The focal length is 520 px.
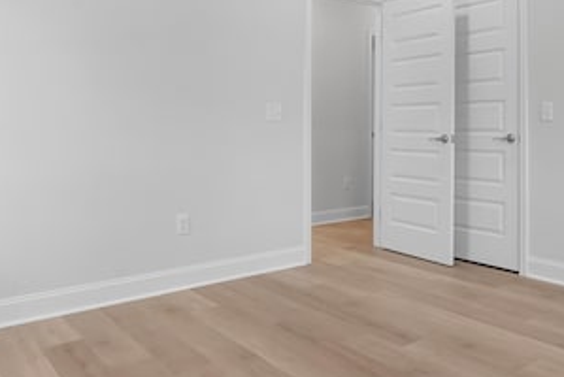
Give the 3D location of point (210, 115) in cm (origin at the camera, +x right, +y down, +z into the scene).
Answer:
(-46, -51, 363)

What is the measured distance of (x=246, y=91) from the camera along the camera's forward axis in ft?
12.3

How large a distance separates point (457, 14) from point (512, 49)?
1.99 ft

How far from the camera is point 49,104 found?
3094 millimetres

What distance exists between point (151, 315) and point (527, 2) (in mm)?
3168

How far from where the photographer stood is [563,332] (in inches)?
103

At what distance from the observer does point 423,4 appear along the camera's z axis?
3974 mm

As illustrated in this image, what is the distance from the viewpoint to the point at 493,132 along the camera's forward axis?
3.76 meters

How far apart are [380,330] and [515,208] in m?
1.59

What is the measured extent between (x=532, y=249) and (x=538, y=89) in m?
1.13

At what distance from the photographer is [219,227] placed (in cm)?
374

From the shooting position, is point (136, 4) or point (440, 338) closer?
point (440, 338)

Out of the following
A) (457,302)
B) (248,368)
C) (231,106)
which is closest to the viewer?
(248,368)

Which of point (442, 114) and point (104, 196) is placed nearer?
point (104, 196)

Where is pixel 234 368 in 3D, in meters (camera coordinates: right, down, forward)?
(-0.18, 0.76, 2.43)

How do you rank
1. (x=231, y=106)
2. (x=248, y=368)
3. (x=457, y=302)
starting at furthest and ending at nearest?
(x=231, y=106) → (x=457, y=302) → (x=248, y=368)

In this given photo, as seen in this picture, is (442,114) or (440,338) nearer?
(440,338)

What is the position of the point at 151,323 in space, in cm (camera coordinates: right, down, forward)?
(-66, 69, 303)

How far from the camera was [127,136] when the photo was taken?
334 cm

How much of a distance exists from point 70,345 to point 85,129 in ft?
3.86

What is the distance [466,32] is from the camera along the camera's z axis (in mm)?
3868

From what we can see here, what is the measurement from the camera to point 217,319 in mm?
3038

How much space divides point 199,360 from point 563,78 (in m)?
2.80
